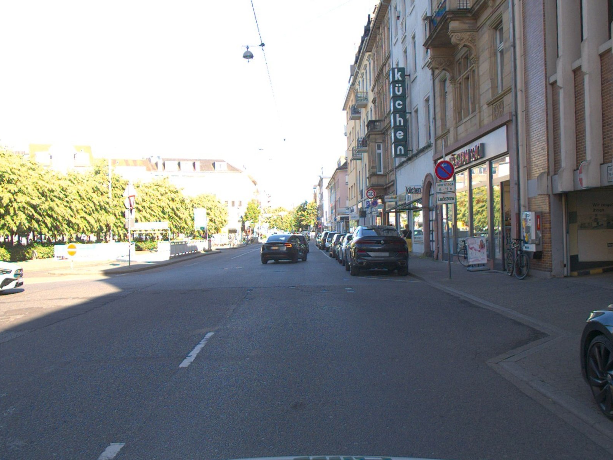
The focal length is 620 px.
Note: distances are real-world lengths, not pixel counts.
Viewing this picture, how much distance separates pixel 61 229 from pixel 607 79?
4620 centimetres

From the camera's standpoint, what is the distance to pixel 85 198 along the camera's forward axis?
183 feet

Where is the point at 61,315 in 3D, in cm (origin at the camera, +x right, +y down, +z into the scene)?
(-500, 166, 1267)

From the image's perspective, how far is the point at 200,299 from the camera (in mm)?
14583

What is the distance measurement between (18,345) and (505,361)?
694 centimetres

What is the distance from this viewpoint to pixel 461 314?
11083 millimetres

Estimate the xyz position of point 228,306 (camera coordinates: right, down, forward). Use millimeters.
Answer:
(-1631, 1527, 13051)

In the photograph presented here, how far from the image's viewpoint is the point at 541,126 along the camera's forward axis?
16471mm

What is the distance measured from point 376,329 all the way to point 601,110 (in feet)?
25.2

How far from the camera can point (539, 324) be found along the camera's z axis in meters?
10.0

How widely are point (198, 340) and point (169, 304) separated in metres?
5.09

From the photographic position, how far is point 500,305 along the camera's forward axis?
1223cm

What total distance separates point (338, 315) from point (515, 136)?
32.6 feet

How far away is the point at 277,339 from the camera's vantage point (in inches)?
350

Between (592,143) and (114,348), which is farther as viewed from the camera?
(592,143)

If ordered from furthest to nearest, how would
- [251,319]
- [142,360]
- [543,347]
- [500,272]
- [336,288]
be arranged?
[500,272] > [336,288] > [251,319] > [543,347] > [142,360]

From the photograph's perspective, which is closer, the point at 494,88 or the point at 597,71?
the point at 597,71

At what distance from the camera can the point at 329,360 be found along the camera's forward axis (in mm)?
7557

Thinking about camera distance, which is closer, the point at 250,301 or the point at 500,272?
the point at 250,301

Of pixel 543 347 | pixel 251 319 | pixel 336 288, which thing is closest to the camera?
pixel 543 347

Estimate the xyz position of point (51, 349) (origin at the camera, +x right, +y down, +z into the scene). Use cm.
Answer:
(-358, 160, 874)

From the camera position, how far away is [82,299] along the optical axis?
52.1ft

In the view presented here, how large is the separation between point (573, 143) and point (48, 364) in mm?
12434
